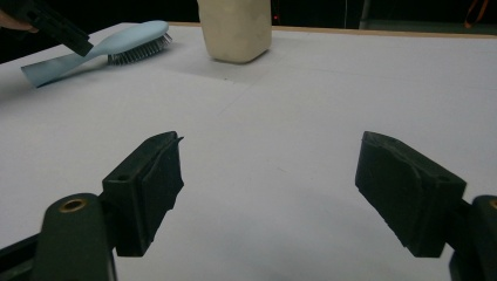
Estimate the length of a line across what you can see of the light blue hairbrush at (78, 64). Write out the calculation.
Actual size ≈ 20.8 cm
Endpoints: (30, 82), (165, 32)
Size in pixels = sqrt((165 - 30)^2 + (82 - 32)^2) = 144 px
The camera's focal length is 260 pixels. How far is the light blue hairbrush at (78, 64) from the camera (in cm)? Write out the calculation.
Distance = focal length * actual size / size in pixels = 260 * 20.8 / 144 = 37.6 cm
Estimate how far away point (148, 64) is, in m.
0.40
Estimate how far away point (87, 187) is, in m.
0.20
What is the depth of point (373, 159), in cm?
9.0
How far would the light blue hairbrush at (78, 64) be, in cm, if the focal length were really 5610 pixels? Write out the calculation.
Distance = focal length * actual size / size in pixels = 5610 * 20.8 / 144 = 810.3 cm
